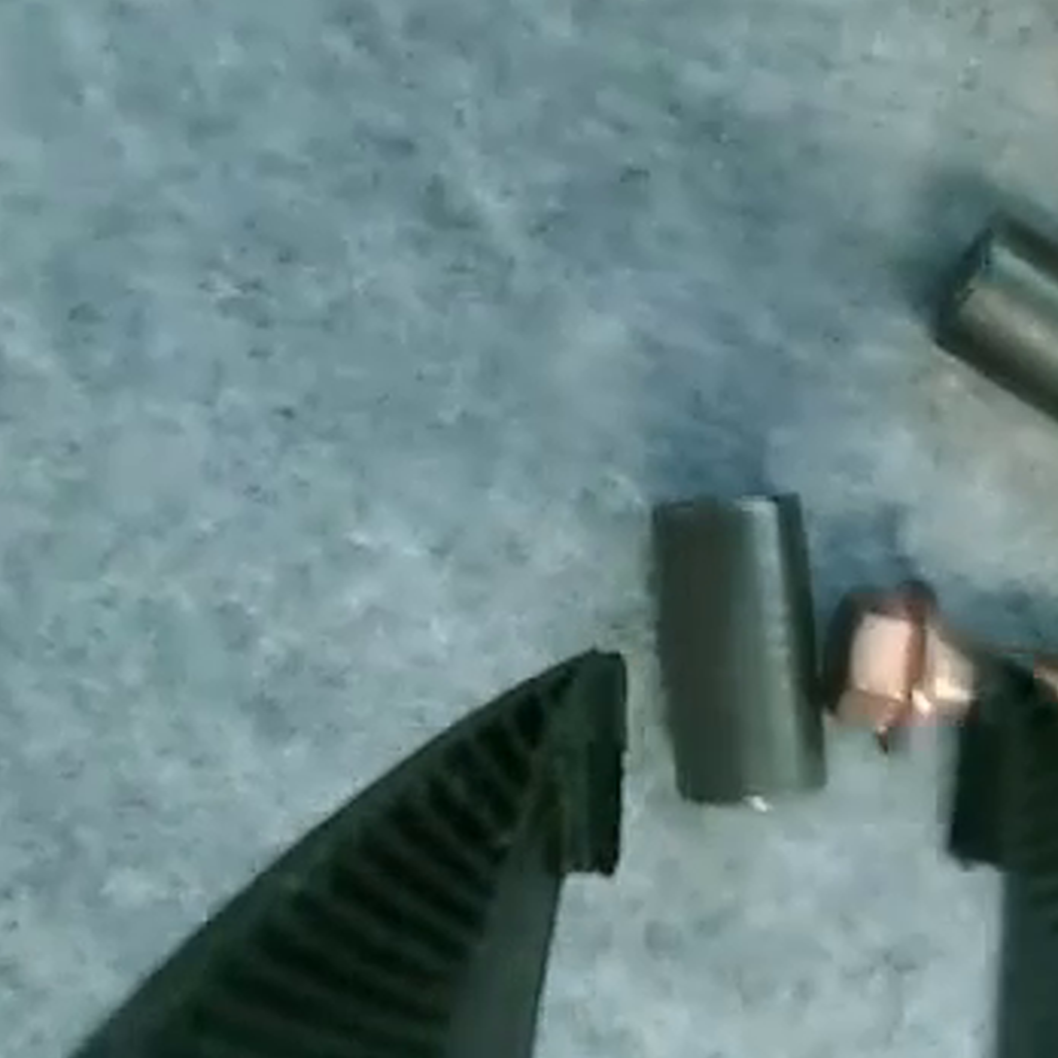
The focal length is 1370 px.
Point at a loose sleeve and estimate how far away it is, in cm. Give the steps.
Position in the image: (740, 646)
Endpoints: (722, 499), (754, 801)
Size in the image = sqrt((754 - 722)^2 + (801 - 499)^2) = 304 px
Real size: about 3.4 cm
Depth = focal length * real size / size in the image = 1370 * 3.4 / 304 = 15.3 cm
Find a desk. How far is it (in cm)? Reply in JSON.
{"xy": [180, 162], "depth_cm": 16.3}
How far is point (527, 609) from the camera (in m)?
0.165
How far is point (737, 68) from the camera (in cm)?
16.8
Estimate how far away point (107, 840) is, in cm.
16.1
